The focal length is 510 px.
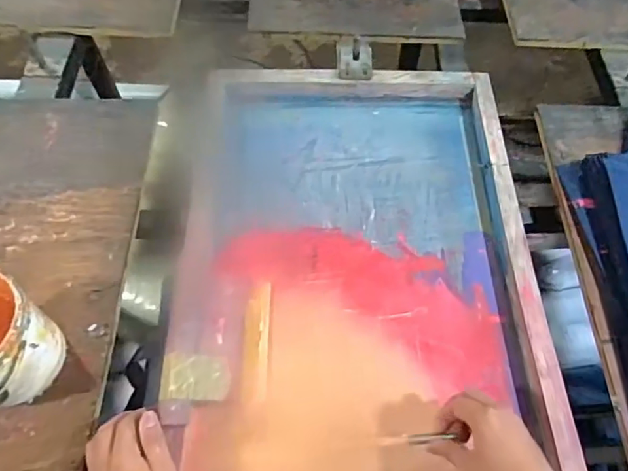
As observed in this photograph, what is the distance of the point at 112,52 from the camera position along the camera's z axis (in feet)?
7.057

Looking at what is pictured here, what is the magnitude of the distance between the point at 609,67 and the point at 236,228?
766mm

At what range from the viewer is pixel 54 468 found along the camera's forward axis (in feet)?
1.921

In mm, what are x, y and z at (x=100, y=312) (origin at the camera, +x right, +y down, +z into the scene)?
(-262, 97, 679)

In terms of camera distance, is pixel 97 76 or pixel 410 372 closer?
pixel 410 372

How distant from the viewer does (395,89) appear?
824 millimetres

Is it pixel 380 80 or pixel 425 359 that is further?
pixel 380 80

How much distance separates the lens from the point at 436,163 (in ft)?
2.561

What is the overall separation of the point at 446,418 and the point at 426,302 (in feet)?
0.596

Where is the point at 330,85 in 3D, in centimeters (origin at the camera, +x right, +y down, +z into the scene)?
(3.1, -24.7, 83.1)

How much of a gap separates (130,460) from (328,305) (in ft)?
0.900

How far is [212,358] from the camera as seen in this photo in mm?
589

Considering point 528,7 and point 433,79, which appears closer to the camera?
point 433,79

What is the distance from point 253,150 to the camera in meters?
0.747

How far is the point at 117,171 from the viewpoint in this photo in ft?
2.634

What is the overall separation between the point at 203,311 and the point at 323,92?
41.2cm

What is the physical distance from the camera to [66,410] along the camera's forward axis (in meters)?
0.614

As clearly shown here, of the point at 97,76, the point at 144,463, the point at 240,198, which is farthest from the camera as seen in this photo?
the point at 97,76

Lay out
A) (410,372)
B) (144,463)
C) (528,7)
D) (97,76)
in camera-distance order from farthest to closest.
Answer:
(97,76) → (528,7) → (410,372) → (144,463)

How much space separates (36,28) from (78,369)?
0.636 meters

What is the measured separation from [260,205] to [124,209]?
0.197 m

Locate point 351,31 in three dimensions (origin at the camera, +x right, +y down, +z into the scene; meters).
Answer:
(0.074, -0.383, 0.942)

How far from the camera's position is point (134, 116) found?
827 mm
